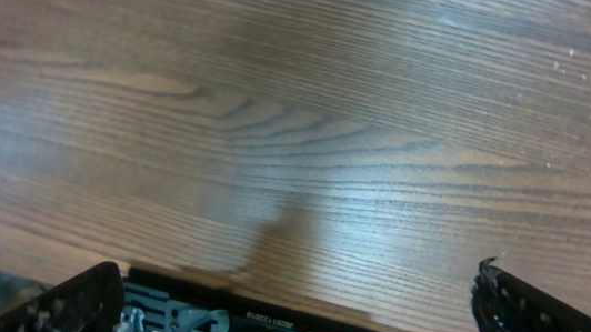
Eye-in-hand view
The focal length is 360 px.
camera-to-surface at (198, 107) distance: 28.4 cm.
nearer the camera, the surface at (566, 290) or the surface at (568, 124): The surface at (568, 124).
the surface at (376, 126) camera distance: 26.7 cm.
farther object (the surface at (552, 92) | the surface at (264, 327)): The surface at (264, 327).
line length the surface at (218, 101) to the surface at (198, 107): 1.8 cm.
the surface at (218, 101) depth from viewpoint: 27.9 cm.
